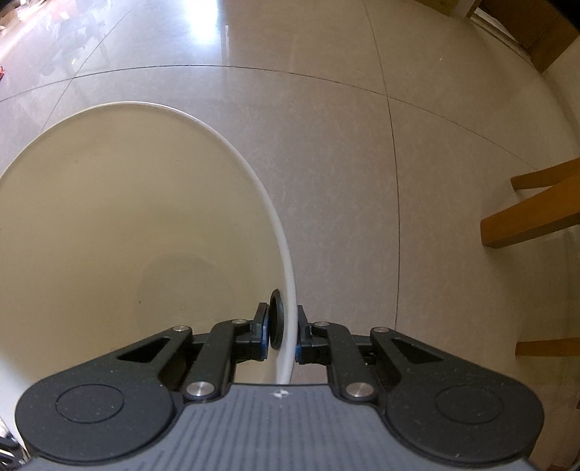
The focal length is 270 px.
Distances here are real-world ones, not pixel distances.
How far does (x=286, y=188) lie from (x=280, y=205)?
3.2 centimetres

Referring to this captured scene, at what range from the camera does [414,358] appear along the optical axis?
0.225 ft

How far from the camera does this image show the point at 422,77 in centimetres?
55.6

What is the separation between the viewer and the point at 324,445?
3.7cm

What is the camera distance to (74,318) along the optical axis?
0.16m

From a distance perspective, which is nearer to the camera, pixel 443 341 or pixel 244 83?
pixel 443 341

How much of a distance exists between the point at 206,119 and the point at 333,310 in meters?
0.39

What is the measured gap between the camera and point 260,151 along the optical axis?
1.385 feet

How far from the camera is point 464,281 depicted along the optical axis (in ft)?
1.36

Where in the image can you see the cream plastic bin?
[109,217]

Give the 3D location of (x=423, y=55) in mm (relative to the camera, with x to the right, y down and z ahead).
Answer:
(455, -581, 599)

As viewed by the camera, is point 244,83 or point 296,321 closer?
point 296,321

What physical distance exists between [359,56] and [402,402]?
71.7 centimetres

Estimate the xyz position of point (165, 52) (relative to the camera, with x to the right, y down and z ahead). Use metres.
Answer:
(-0.269, -0.436, 0.465)

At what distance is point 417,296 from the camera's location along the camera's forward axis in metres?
0.40

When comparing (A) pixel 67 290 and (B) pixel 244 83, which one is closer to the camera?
(A) pixel 67 290

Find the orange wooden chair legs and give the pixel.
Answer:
(533,217)

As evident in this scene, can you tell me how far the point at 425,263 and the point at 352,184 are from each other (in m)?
0.19

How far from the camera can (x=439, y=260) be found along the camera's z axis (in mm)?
418
